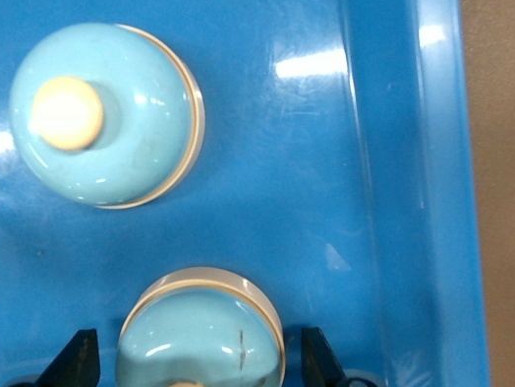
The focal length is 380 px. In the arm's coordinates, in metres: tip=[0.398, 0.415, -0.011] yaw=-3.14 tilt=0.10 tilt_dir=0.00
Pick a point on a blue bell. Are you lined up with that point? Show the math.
Blue bell: pixel (199, 355)
Where the gripper would land: (199, 338)
Error right in the picture ≈ 0.007 m
Error up in the picture ≈ 0.017 m (measured in the arm's xy plane; from this camera angle, the point appears below the landing spot)
Picture right, in the arm's axes = (cos(yaw), sin(yaw)) = (cos(-3.14), sin(-3.14)) = (-1.000, -0.002)
Picture up, in the arm's axes = (-sin(yaw), cos(yaw)) = (0.002, -1.000)
Move = error right × picture right + error up × picture up = 0.007 × (-1.000, -0.002) + 0.017 × (0.002, -1.000) = (-0.007, -0.017) m
New position = tip + move = (0.398, 0.415) + (-0.007, -0.017) = (0.391, 0.398) m
Distance to move = √((-0.007)² + (-0.017)²) = 0.018 m
Lined up (within 0.02 m)? 0.018 < 0.02, so yes
